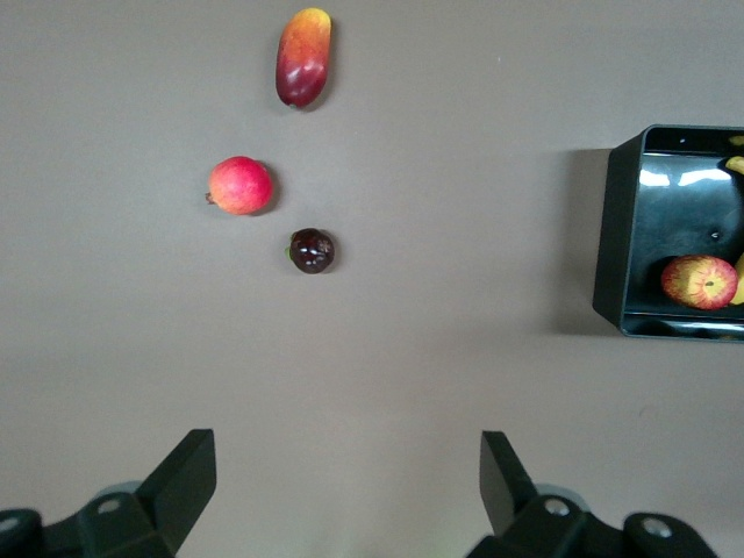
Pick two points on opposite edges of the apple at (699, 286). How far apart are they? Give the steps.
Real size: about 6.6 cm
Edge pixels: (699, 255), (699, 308)
Apparent size = 308 - 255 = 53 px
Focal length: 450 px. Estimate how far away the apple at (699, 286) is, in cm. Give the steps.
Depth = focal length * real size / apparent size = 450 * 6.6 / 53 = 56.0 cm
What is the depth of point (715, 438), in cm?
63.9
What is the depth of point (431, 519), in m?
0.69
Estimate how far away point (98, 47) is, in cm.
61.8
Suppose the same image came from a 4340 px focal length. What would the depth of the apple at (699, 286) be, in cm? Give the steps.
Depth = focal length * real size / apparent size = 4340 * 6.6 / 53 = 540.5 cm
